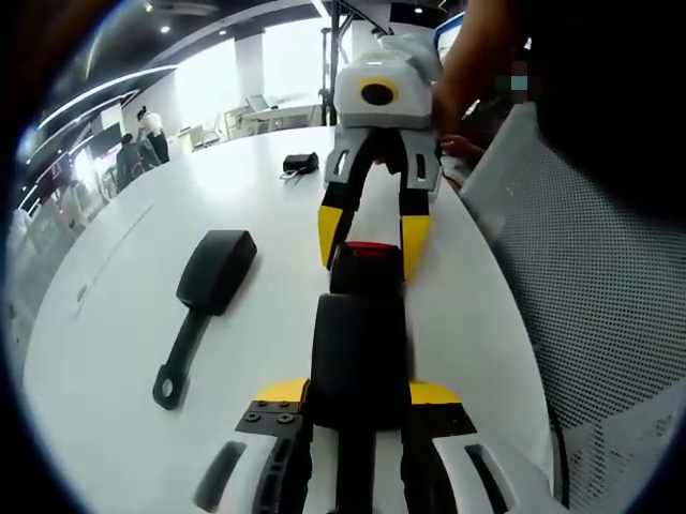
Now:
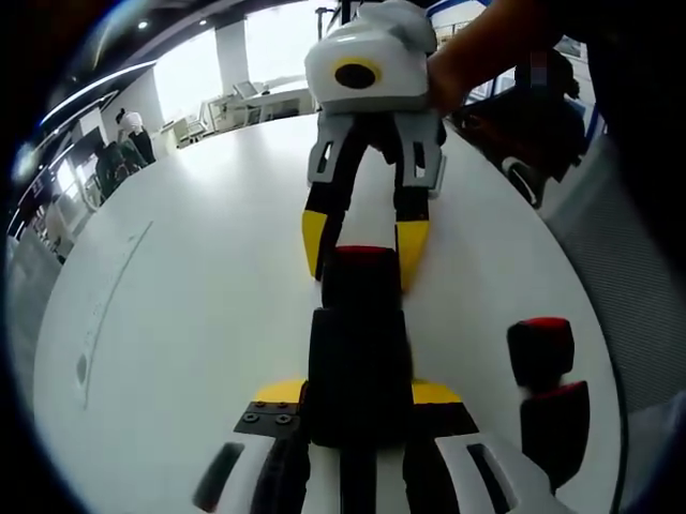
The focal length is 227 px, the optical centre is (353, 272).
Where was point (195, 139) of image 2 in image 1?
[209, 145]
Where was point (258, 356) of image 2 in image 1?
[183, 260]
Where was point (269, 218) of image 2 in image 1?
[223, 195]
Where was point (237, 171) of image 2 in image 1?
[219, 168]
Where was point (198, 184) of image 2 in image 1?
[191, 177]
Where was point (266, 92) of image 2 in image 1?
[275, 107]
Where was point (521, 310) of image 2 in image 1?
hidden
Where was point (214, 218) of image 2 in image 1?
[193, 196]
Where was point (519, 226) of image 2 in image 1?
hidden
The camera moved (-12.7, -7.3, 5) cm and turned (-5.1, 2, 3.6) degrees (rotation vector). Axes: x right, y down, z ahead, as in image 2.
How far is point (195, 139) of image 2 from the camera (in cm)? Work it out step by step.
Match in image 1: (209, 145)
Lens distortion: too large to triangulate
Depth ≈ 276.7 cm
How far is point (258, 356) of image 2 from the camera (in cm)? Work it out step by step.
Match in image 1: (183, 260)
Lens distortion: too large to triangulate
Depth ≈ 13.4 cm
